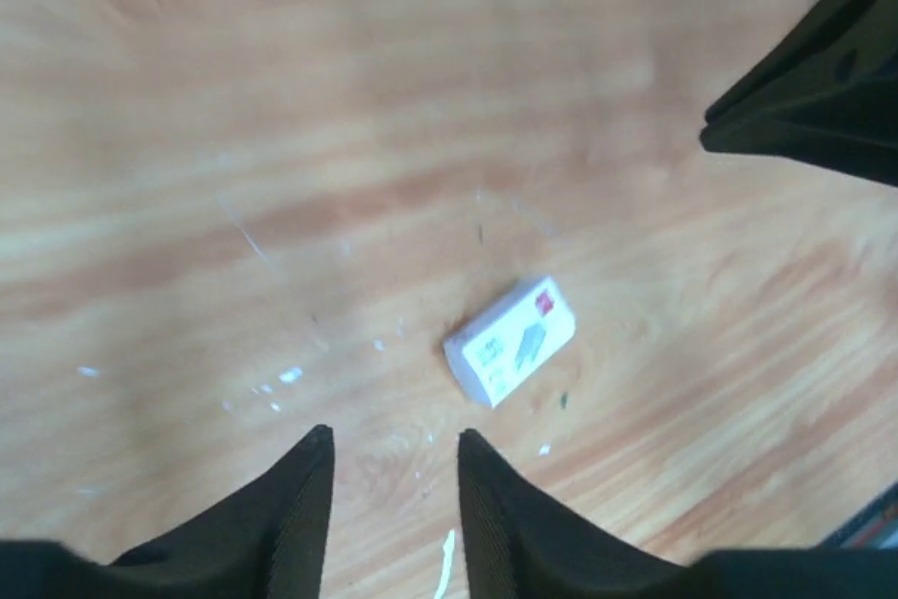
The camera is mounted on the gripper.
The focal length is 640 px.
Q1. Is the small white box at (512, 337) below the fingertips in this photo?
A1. no

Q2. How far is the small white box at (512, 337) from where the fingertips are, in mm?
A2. 129

